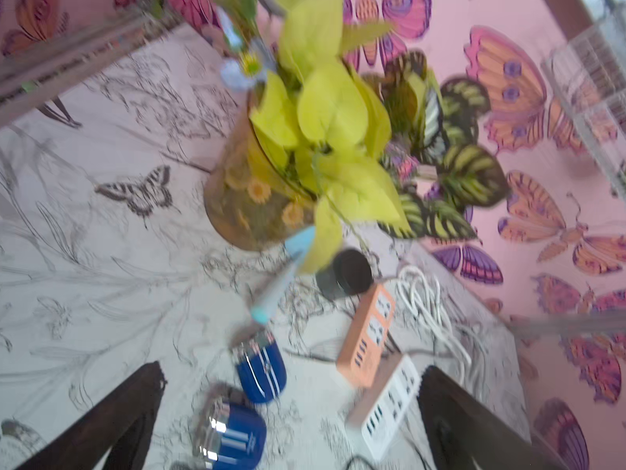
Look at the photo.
Depth of pixel column 510, row 156 from the viewer, in inches?
20.2

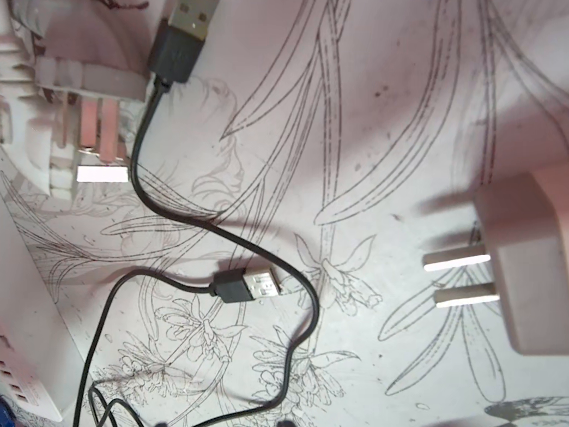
Depth of pixel column 555, row 41 from the viewer, in inches?
4.0

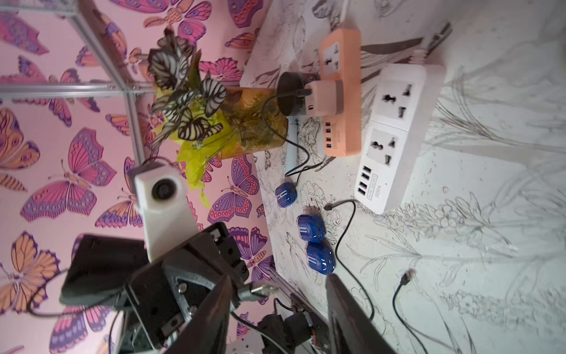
Depth of pixel column 164, row 52 from the viewer, in inches?
12.8

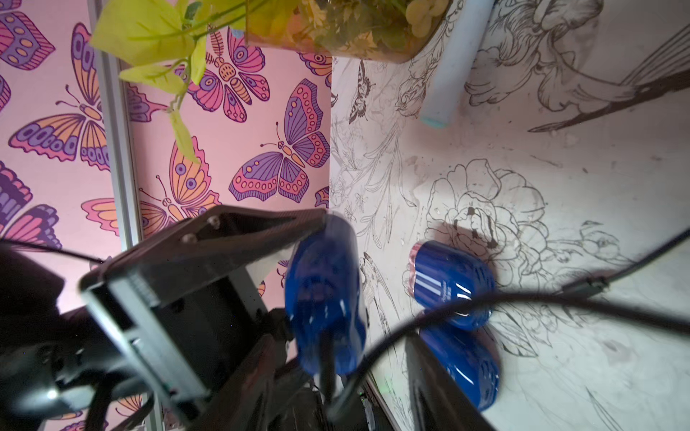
Depth of pixel column 427, row 103 from the viewer, in inches?
7.5

